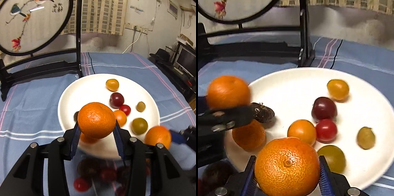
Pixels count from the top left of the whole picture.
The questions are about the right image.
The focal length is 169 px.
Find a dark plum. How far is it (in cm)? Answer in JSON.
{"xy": [324, 108], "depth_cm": 23.0}
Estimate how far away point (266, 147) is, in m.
0.107
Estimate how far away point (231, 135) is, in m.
0.222
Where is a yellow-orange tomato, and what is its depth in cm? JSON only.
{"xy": [338, 90], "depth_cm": 27.3}
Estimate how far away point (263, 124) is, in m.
0.261
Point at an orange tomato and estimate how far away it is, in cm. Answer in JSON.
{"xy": [302, 132], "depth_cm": 20.1}
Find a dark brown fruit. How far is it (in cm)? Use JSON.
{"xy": [263, 115], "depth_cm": 23.5}
